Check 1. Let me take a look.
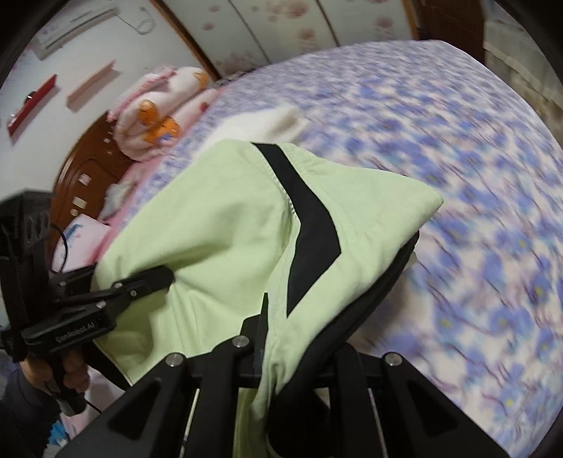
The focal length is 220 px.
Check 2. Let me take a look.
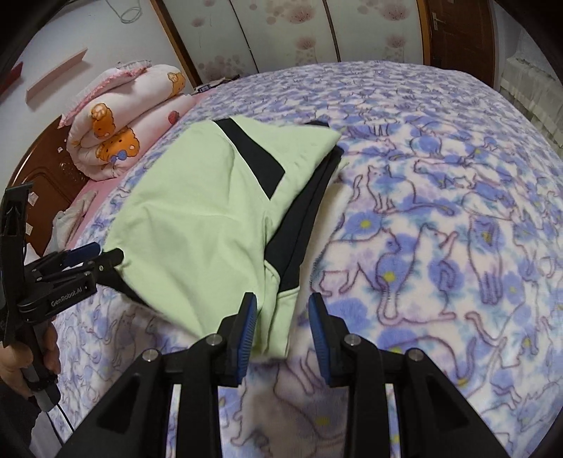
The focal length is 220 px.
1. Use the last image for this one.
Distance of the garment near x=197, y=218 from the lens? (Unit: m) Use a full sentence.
The garment near x=197, y=218 has a depth from the camera of 0.193 metres.
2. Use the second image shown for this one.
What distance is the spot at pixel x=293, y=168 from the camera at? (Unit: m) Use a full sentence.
The distance between the lens and the spot at pixel x=293, y=168 is 0.196 metres.
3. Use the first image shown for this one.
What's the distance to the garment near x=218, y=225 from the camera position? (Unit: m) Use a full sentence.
The garment near x=218, y=225 sits 0.182 metres from the camera.
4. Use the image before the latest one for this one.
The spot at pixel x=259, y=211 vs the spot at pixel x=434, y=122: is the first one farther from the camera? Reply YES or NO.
NO.
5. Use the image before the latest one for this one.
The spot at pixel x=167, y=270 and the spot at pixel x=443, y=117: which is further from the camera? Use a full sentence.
Comparing the spot at pixel x=167, y=270 with the spot at pixel x=443, y=117, the object at greater depth is the spot at pixel x=443, y=117.
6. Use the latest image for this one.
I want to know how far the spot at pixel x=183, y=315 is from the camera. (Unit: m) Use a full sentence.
From where the picture was taken, the spot at pixel x=183, y=315 is about 0.159 metres away.
